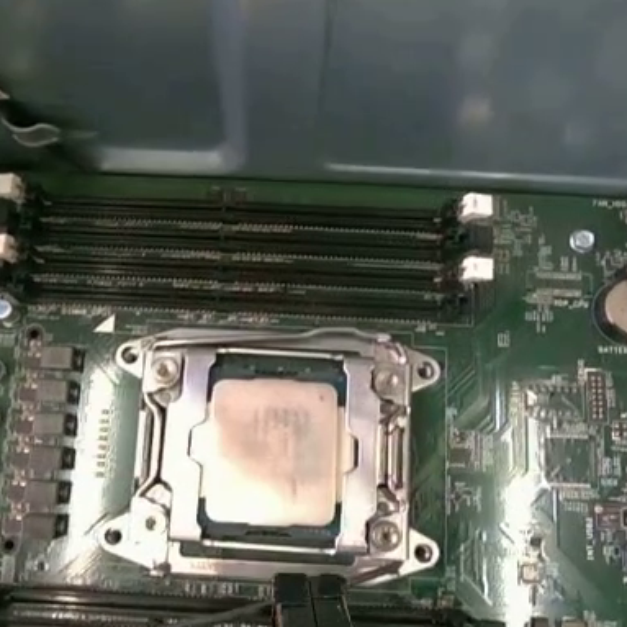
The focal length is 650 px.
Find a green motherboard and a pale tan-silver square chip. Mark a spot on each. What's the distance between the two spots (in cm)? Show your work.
Green motherboard: at (572, 477), depth ≈ 20.0 cm
Pale tan-silver square chip: at (266, 446), depth ≈ 19.4 cm
Offset in the image plane ≈ 9.5 cm
Depth offset = 20.0 - 19.4 = 0.6 cm
Total distance = sqrt(offset in the image plane^2 + depth offset^2) = sqrt(9.5^2 + 0.6^2) = 9.5 cm
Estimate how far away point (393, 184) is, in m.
0.22
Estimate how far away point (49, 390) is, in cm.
19.9
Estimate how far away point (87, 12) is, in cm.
15.1
